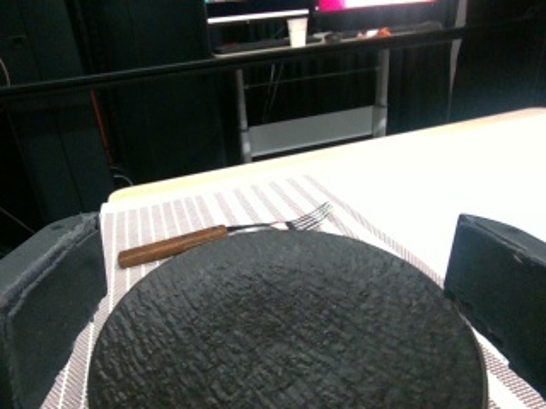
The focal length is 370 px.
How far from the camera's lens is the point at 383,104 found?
1.89 m

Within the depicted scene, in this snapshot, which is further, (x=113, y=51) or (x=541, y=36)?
(x=113, y=51)

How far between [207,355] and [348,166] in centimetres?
34.7

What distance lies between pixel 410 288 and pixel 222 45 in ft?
4.65

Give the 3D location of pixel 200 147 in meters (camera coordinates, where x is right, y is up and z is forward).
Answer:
(-0.312, 0.244, 1.566)

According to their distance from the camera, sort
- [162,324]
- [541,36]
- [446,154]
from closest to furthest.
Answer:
[162,324], [446,154], [541,36]

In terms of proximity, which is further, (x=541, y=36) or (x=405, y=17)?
(x=405, y=17)

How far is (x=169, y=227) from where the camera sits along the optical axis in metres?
0.38

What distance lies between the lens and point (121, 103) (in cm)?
152.7

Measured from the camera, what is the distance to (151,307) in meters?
0.24

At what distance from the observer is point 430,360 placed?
0.647 feet

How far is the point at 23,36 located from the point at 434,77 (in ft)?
5.53

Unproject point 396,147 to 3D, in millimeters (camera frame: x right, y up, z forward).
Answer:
(177, 83, 552)

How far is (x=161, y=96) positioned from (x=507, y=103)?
4.238 ft

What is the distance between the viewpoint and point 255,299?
0.25 metres

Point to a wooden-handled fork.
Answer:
(186,244)

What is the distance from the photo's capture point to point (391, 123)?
1946 millimetres

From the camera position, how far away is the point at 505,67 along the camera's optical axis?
1.35 metres
